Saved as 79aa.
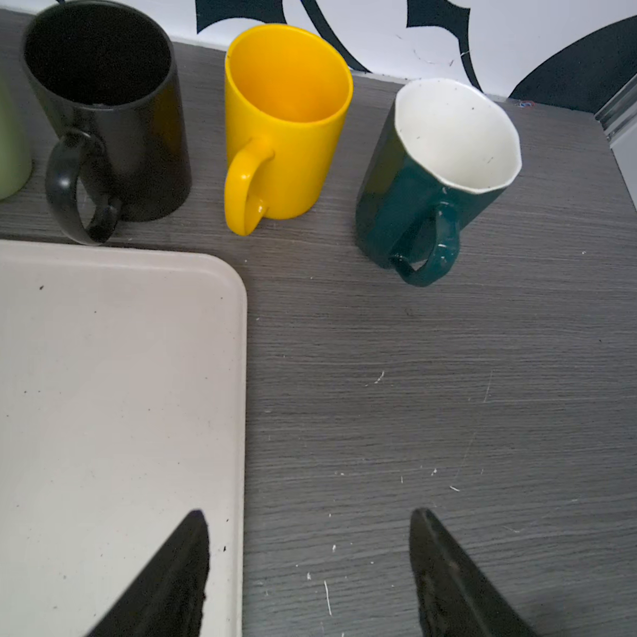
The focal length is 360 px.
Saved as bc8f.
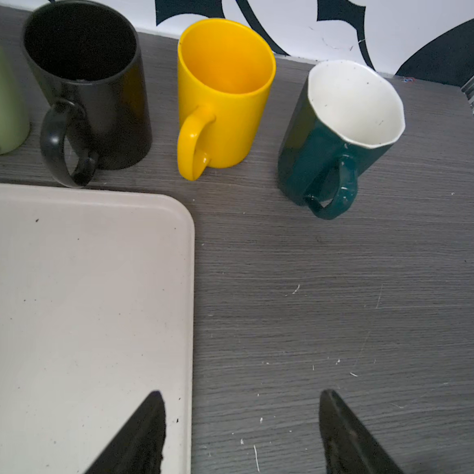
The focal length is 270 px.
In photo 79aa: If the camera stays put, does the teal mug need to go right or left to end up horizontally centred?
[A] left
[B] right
[A] left
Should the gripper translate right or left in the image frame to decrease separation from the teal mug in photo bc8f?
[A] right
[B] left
[A] right
